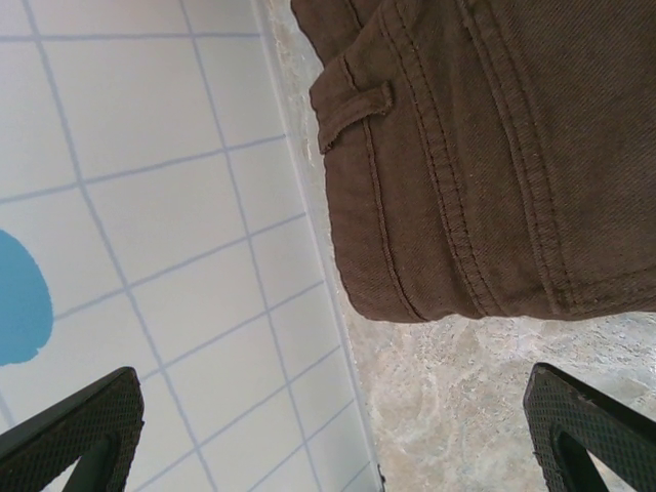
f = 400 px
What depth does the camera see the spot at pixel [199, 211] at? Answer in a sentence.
It's 12 inches away.
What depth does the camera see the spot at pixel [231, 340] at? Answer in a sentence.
It's 13 inches away.
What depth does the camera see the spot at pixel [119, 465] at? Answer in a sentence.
It's 3 inches away.
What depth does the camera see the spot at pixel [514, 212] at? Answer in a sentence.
It's 6 inches away.
